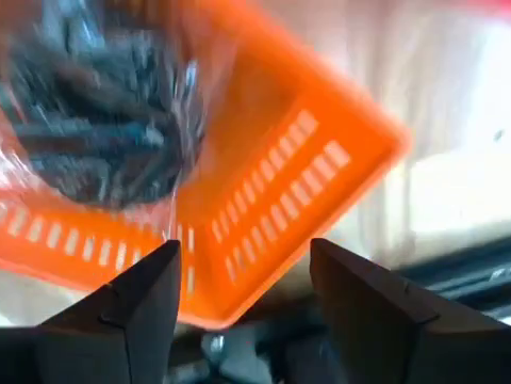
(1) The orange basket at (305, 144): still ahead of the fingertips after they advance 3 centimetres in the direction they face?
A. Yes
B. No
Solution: A
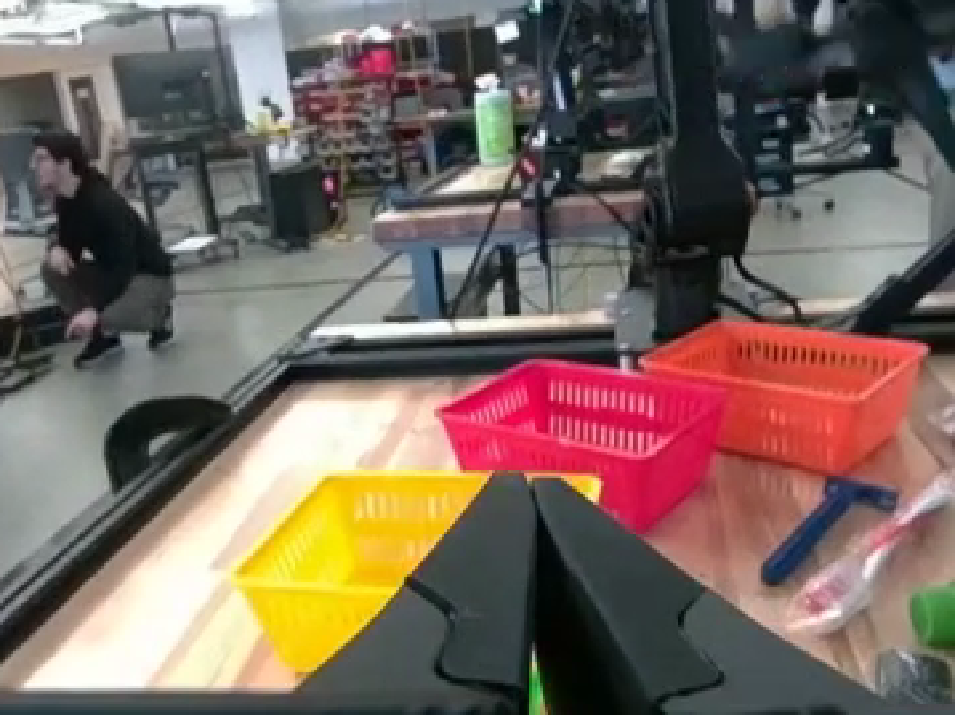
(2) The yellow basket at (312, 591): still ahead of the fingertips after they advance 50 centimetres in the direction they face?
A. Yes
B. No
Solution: B
